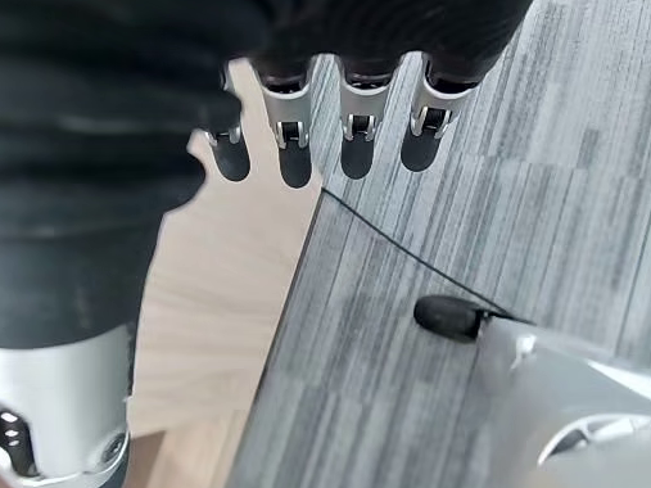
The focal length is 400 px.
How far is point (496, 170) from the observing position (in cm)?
73.4

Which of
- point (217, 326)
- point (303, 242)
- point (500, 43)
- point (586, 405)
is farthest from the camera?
point (303, 242)

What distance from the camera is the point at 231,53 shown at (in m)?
0.063

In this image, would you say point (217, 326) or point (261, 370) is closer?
point (217, 326)

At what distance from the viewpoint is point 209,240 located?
1.485 ft

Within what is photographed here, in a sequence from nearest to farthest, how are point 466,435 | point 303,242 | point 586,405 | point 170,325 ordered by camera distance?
point 586,405 → point 170,325 → point 466,435 → point 303,242

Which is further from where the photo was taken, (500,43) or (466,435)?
(466,435)

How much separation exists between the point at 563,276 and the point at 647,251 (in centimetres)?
11.9

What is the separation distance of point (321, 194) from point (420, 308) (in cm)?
28.4

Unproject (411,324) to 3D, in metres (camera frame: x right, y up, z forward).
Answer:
(0.145, -0.137, 0.701)

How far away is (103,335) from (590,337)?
2.420 feet

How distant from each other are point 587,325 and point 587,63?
43.5 centimetres

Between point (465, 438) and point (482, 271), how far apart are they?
266mm

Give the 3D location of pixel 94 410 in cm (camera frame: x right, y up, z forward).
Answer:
(-4.1, -2.9, 6.6)

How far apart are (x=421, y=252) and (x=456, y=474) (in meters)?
0.356

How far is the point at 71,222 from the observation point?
1.86 inches

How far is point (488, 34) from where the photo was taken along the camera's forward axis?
0.089 meters

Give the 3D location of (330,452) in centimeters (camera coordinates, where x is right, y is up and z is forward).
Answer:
(0.8, -35.5, 67.4)

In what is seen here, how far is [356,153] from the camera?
0.186 m

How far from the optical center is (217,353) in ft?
1.720

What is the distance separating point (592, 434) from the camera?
0.238 meters

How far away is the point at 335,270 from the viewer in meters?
0.751

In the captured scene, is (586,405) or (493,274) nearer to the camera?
(586,405)
